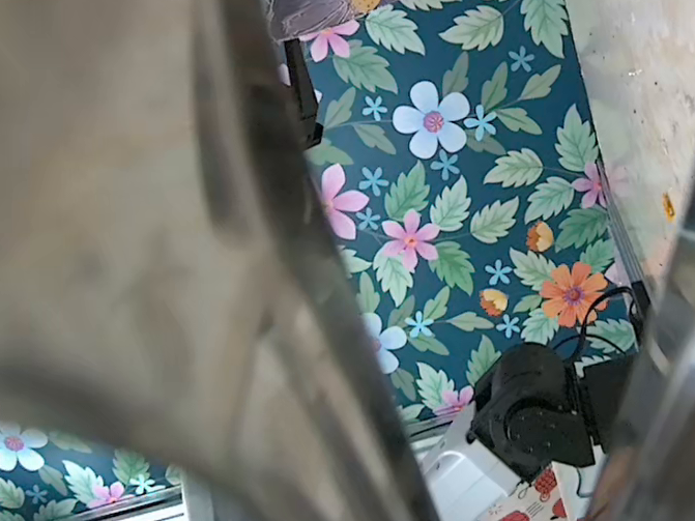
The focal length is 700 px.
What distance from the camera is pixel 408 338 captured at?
0.929 m

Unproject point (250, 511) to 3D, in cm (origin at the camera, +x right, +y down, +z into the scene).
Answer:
(-0.8, 2.0, 6.8)

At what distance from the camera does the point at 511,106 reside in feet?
2.489

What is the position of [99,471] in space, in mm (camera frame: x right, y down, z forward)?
(-324, 258, 1106)

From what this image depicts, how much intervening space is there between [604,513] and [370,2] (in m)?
0.318

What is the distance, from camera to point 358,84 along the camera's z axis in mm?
781

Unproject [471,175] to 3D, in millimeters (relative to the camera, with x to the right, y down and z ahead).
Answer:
(151, -96, 809)

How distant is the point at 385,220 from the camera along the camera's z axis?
85.6 centimetres

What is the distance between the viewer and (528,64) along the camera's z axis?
0.732 meters

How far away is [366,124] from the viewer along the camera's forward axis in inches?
31.55

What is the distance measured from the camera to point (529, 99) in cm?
75.1

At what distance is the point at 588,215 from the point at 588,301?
113mm

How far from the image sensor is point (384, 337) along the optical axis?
0.935 m

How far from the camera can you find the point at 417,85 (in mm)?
768
